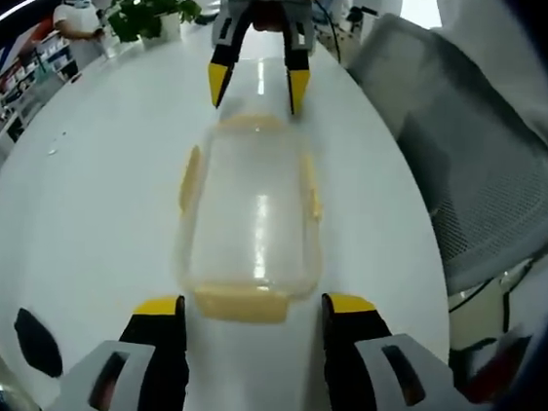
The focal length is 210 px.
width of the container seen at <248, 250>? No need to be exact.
12 centimetres.
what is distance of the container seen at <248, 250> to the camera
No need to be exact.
16 centimetres.
